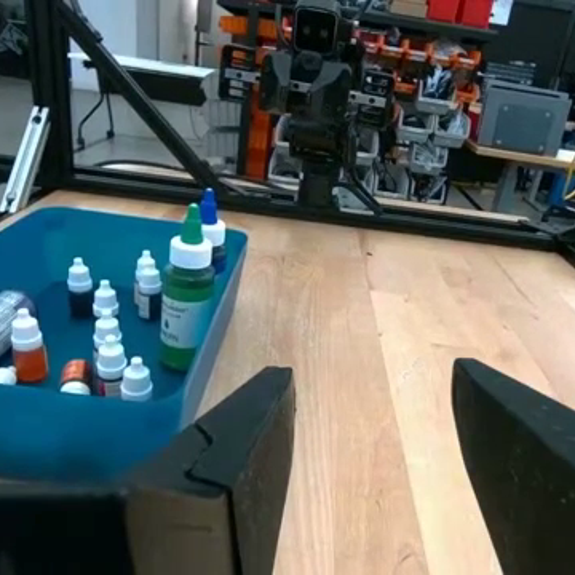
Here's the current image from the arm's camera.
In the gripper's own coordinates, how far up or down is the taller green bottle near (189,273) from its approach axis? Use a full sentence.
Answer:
For the arm to point straight at the taller green bottle near (189,273), its up/down shift in the gripper frame is 2.2 in down.
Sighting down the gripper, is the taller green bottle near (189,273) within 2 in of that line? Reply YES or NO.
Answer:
NO
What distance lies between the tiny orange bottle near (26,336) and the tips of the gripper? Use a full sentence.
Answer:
Distance from the claw tips to the tiny orange bottle near (26,336) is estimated at 11.0 in.
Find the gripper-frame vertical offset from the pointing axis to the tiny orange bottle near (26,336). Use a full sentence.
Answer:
In the gripper frame, the vertical correction needed to align with the tiny orange bottle near (26,336) is 3.1 in down.
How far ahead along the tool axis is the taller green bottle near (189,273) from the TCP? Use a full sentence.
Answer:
The axial distance from the jaws to the taller green bottle near (189,273) is 9.0 in.
